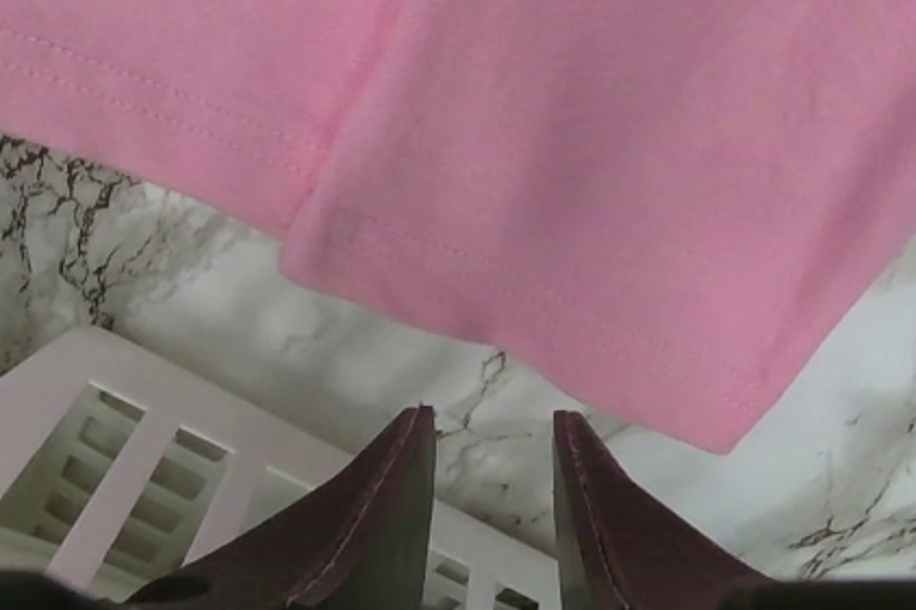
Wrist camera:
**How far to the side of the end effector does the fabric at pixel x=589, y=81 lie? Tell me briefly.**
Probably 1.9 centimetres right.

**What's the depth to the fabric at pixel x=589, y=81? Tell me briefly.**
17.1 centimetres from the camera.

